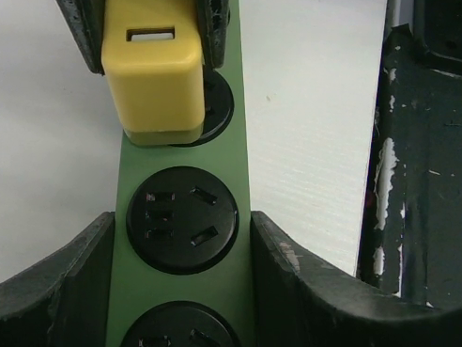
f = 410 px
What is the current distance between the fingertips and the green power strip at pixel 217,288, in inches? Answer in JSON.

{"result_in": 1.3}

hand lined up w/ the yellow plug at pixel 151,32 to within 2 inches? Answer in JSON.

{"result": false}

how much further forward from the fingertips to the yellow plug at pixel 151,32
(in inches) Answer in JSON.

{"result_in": 0.5}

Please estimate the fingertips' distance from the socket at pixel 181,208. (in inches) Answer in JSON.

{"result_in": 0.7}

